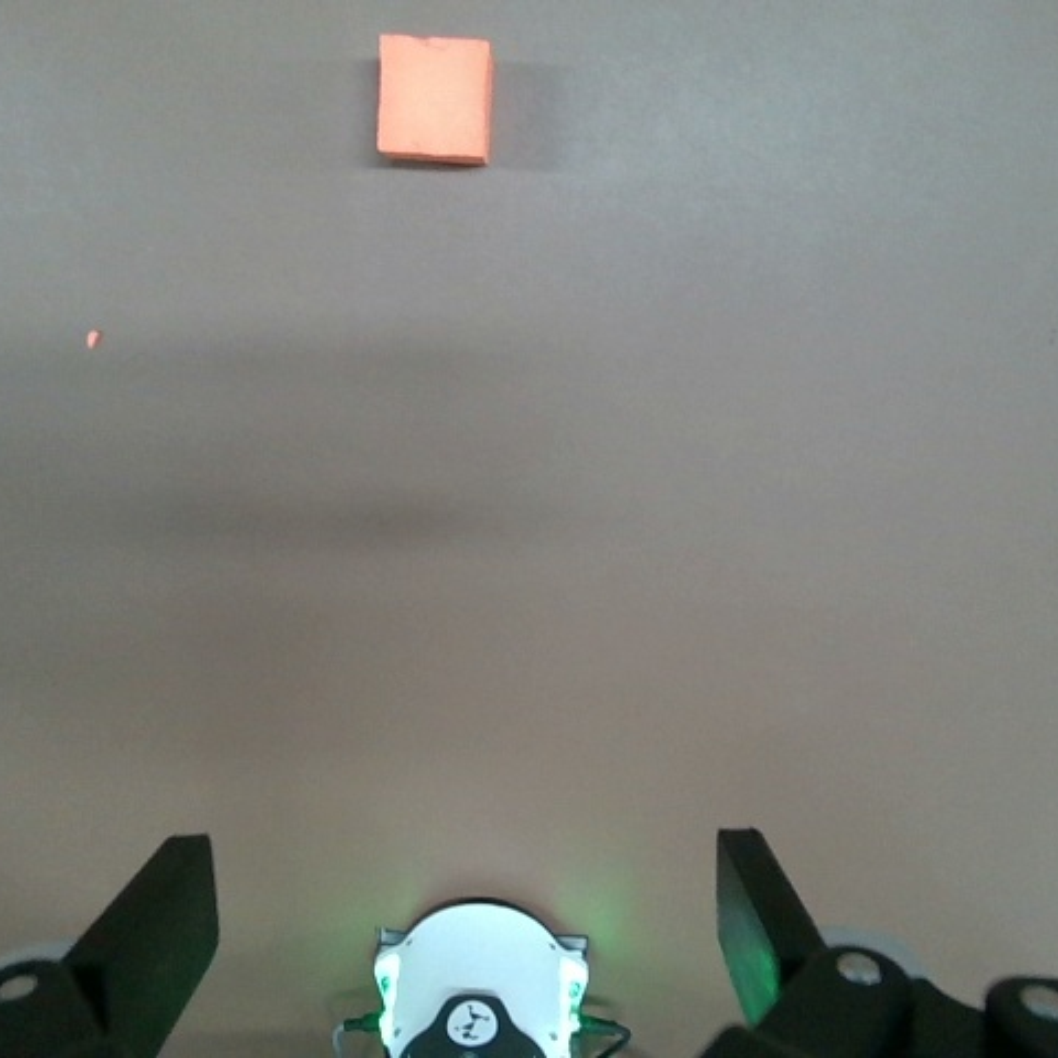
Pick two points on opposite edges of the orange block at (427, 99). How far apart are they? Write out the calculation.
Actual size: about 6.7 cm
Endpoints: (378, 97), (493, 103)
Size in the image = sqrt((493 - 378)^2 + (103 - 97)^2) = 115 px
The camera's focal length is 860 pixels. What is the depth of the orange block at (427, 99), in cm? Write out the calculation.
Distance = focal length * actual size / size in the image = 860 * 6.7 / 115 = 50.1 cm
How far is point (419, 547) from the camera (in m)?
0.63
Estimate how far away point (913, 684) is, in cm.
66.1
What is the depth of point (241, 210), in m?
0.56
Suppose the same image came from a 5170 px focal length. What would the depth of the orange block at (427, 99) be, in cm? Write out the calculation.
Distance = focal length * actual size / size in the image = 5170 * 6.7 / 115 = 301.2 cm
